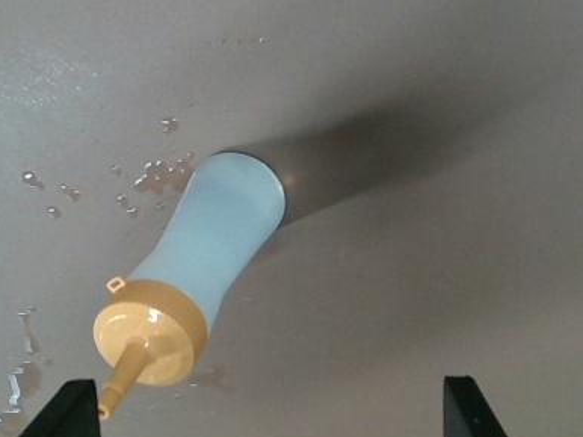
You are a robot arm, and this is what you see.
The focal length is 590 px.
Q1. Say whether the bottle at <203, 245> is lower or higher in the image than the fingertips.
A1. Higher

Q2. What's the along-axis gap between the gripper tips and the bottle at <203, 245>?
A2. Around 16.1 centimeters

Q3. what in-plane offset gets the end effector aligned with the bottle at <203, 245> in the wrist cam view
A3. 4.8 centimeters to the left / 0.0 centimeters up

